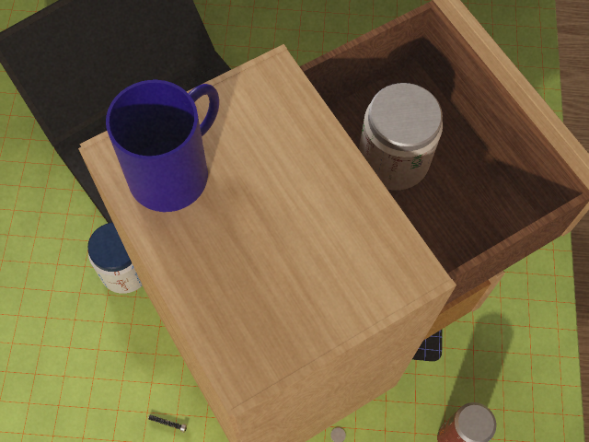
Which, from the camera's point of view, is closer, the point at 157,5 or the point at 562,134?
the point at 562,134

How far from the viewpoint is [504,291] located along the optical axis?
124.5cm

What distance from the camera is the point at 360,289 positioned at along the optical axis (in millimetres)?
776

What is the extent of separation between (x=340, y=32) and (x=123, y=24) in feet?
1.23

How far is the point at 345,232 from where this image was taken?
79.9 cm

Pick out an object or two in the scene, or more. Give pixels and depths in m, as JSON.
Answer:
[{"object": "can", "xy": [468, 424], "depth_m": 1.031}, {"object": "jar", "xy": [112, 261], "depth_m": 1.143}]

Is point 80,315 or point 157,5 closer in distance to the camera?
point 80,315

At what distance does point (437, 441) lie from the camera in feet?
3.77

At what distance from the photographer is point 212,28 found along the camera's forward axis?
4.695ft

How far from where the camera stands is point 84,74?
1.30 meters

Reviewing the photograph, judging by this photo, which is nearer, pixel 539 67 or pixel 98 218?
pixel 98 218

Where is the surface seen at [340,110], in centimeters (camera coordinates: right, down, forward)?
(5.8, -13.8, 101.9)

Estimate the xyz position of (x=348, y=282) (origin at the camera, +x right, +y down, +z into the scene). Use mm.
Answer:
(51, 58, 779)

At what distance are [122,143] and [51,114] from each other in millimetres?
574

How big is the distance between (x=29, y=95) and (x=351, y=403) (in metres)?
0.68

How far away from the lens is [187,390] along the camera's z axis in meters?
1.18

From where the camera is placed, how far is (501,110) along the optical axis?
925 millimetres

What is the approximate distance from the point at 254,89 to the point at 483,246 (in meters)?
0.32
